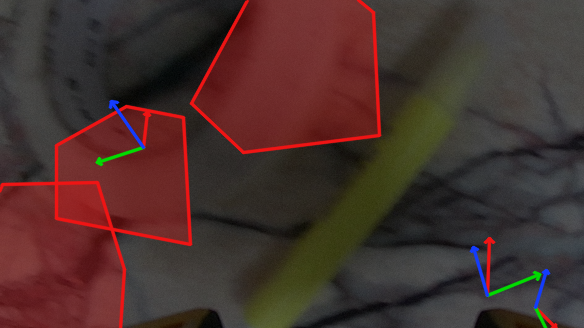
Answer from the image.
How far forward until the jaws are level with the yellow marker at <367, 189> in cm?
4.0cm
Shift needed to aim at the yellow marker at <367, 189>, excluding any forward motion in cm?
1.2cm to the right / 1.0cm up
